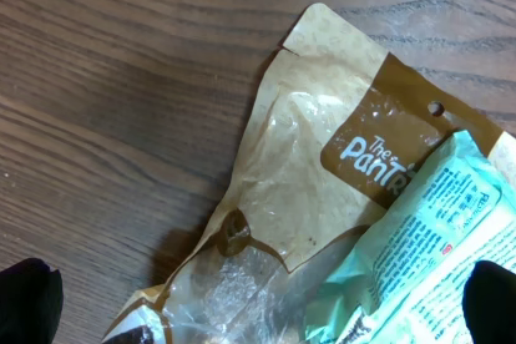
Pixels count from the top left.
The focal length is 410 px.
### Suppose a straight sweep across the picture passes the teal packet located at (x=446, y=252) and then the brown snack pouch located at (x=348, y=165). Does it end on the right or left side?
left

### If each half of the frame held a separate inventory, which half's inventory, left or right, would contain the brown snack pouch located at (x=348, y=165)?
right

### If a plan requires the teal packet located at (x=446, y=252) to be right of the gripper in the camera view, is that requirement met?
yes

